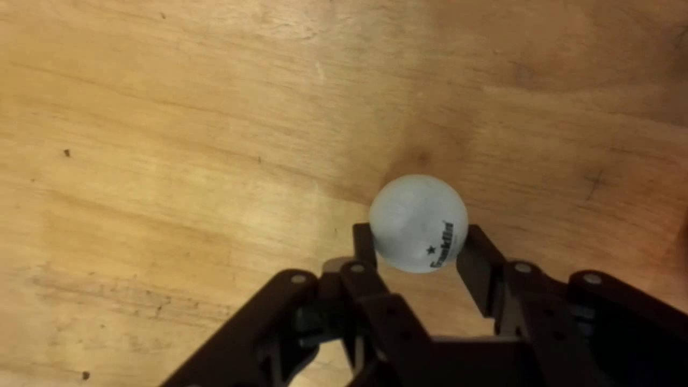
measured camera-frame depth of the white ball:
15.7 centimetres
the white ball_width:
4.0 centimetres
